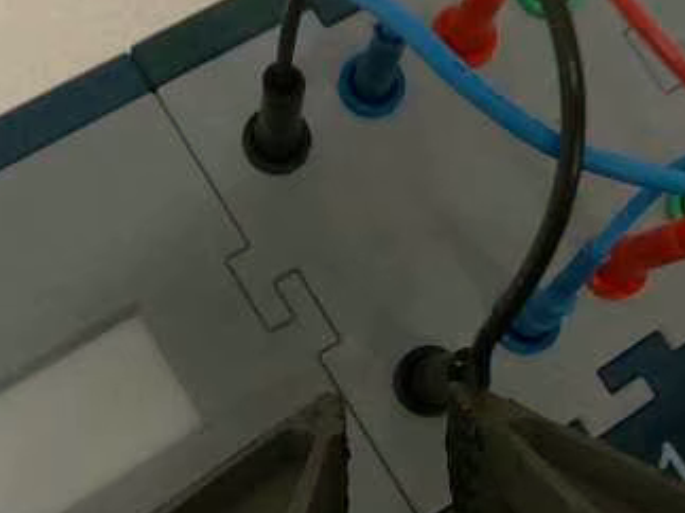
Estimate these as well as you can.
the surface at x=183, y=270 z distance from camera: 0.175 metres
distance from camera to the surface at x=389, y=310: 0.178 metres
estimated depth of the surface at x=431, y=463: 0.173 metres
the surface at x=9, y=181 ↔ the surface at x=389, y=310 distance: 0.076 metres
